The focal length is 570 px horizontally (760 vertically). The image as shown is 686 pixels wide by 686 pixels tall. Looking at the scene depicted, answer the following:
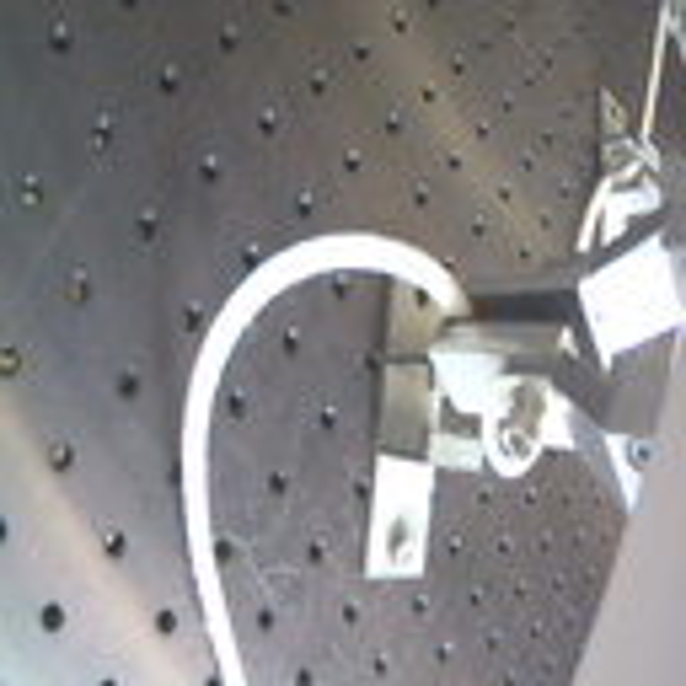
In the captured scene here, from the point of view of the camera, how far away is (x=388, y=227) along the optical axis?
0.677 ft

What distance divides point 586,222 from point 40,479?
0.854 ft

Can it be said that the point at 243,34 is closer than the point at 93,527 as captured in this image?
No

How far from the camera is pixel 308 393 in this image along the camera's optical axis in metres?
0.185

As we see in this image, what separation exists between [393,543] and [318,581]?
0.031 meters

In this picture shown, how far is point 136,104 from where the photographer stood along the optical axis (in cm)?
15.3

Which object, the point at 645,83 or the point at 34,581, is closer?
the point at 34,581

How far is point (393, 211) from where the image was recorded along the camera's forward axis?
20.8 cm

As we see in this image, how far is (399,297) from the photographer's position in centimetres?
20.3

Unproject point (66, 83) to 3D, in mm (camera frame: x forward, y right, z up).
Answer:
(140, -75, 55)

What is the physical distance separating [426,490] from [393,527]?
18 mm

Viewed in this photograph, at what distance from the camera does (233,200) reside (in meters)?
0.171

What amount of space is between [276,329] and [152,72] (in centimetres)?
7.1

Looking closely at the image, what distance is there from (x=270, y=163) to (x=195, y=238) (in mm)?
32

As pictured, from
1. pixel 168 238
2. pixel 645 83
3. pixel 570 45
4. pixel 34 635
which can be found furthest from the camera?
pixel 645 83

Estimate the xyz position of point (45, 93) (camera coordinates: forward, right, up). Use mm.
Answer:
(137, -80, 52)

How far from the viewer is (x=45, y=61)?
5.38 inches

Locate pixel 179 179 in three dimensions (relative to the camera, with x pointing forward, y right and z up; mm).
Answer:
(160, -47, 37)

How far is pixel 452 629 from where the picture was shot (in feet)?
0.737

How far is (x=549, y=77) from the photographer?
273 mm

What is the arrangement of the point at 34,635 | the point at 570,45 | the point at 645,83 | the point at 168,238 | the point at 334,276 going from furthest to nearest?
1. the point at 645,83
2. the point at 570,45
3. the point at 334,276
4. the point at 168,238
5. the point at 34,635

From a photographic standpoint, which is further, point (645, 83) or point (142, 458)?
point (645, 83)

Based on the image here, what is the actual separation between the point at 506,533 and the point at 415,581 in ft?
0.187
